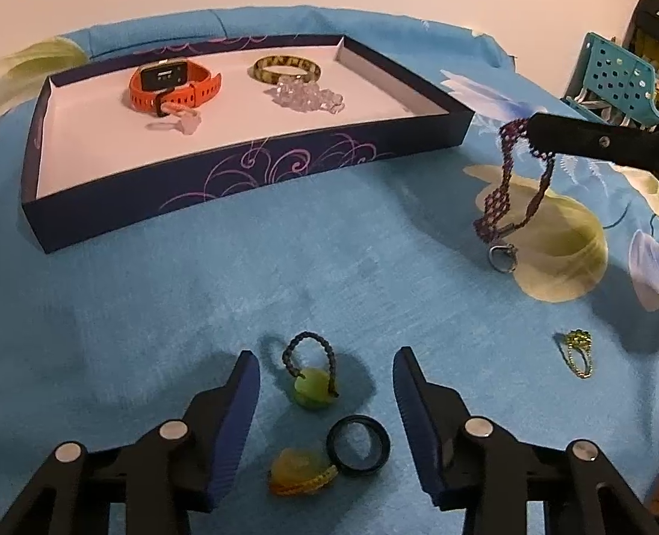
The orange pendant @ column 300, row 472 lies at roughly 0.100 m from the camera.
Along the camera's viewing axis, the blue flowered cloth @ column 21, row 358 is 0.107 m out.
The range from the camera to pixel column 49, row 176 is 0.173 m.
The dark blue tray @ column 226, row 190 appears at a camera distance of 0.184 m.
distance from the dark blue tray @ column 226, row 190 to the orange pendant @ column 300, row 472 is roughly 0.140 m
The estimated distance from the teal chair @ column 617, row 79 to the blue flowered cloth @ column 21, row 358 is 1.171 m.
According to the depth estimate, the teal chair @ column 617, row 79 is 0.657 m from the camera.
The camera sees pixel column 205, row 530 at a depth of 0.088 m.
